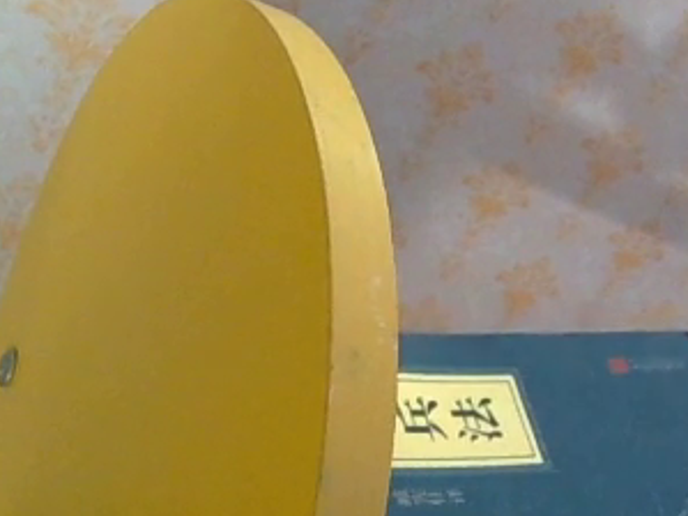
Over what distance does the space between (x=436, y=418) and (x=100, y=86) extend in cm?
12.6

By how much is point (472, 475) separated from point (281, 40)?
12.7 centimetres

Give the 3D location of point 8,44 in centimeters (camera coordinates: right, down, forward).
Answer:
(-17.5, -11.2, 51.9)

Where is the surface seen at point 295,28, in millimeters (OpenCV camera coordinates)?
(-8, -43, 177)

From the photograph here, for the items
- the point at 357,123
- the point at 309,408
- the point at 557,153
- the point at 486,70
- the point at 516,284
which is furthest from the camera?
the point at 516,284

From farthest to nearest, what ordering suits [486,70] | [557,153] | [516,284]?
1. [516,284]
2. [557,153]
3. [486,70]

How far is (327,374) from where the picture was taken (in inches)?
5.21

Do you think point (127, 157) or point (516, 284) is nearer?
point (127, 157)

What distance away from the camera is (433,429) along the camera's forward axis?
24.4cm

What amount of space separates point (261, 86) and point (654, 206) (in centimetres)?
57.2

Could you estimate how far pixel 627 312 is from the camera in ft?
2.431

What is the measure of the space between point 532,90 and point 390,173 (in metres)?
0.111

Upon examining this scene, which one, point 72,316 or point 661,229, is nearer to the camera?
point 72,316

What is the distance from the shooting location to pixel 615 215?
0.680 m

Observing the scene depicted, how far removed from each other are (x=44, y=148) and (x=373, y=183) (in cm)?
44.5

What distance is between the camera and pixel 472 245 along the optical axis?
664mm

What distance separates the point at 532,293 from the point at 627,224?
0.092 metres

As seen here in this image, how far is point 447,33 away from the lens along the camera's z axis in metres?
0.568

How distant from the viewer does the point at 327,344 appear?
0.439 ft

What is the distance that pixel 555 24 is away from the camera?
58.1cm

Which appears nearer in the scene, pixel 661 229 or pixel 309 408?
pixel 309 408

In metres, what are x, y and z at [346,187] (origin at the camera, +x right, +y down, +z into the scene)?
(0.001, -0.011, 0.145)

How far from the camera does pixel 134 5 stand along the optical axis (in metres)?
0.521
